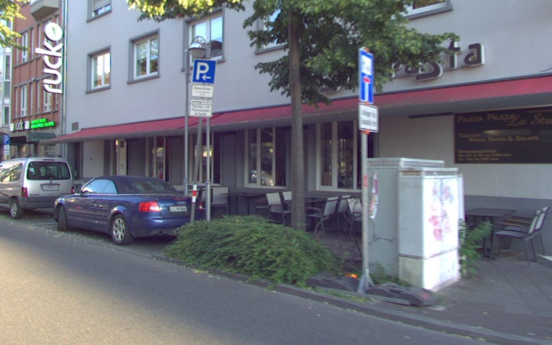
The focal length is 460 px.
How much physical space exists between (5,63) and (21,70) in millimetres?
1890

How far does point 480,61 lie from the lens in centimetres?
891

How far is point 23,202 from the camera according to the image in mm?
12612

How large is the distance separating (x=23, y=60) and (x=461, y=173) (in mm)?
24592

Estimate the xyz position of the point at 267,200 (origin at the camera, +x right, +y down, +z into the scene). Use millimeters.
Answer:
(-204, 656, 11059)

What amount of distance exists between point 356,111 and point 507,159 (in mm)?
2933

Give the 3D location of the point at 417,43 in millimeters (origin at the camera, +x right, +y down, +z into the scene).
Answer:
(2337, -2087, 7720)

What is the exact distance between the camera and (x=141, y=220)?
8.66 m

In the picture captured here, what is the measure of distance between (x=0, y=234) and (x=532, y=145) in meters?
11.3

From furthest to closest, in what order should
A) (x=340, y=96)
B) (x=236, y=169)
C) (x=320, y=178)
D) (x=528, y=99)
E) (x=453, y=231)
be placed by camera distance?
(x=236, y=169)
(x=320, y=178)
(x=340, y=96)
(x=528, y=99)
(x=453, y=231)

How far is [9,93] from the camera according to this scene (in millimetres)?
26697

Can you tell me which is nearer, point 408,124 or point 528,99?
point 528,99

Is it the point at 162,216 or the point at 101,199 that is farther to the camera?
the point at 101,199

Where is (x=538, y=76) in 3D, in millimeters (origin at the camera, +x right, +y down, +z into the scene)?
(4582, -1641, 8289)

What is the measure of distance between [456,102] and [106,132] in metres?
12.2

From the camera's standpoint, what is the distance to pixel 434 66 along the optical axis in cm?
946

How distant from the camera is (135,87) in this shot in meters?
16.8

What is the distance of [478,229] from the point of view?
22.3 feet

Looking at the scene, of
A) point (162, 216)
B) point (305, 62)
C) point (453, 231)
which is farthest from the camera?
point (162, 216)

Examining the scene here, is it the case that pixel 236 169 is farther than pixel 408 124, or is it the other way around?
pixel 236 169

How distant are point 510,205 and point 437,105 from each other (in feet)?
8.70

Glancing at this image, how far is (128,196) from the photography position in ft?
29.8

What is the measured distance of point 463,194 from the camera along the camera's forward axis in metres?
6.61
